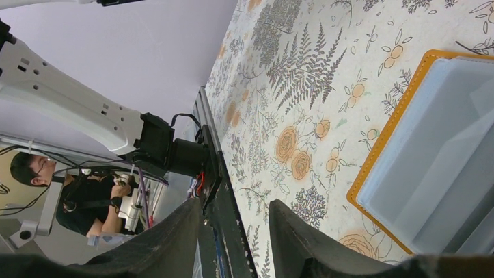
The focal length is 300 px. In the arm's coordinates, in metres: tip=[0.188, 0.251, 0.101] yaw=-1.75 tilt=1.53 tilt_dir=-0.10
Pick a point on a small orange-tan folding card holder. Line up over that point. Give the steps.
Small orange-tan folding card holder: pixel (434, 151)
Going straight down, the gripper lands at: (374, 234)
Offset right in the image ≈ 0.057 m
Offset up in the image ≈ 0.021 m
Image right, in the arm's axes = (cos(yaw), sin(yaw)) = (cos(-1.75), sin(-1.75)) = (-0.178, -0.984)
Image up, in the arm's axes = (-sin(yaw), cos(yaw)) = (0.984, -0.178)
Move = offset right × image right + offset up × image up = 0.057 × (-0.178, -0.984) + 0.021 × (0.984, -0.178) = (0.011, -0.060) m
Target = tip + move = (0.188, 0.251) + (0.011, -0.060) = (0.199, 0.191) m
Distance to move = √(0.011² + (-0.060)²) = 0.061 m
Lined up before the move (within 0.02 m)? 0.061 ≥ 0.02, so no
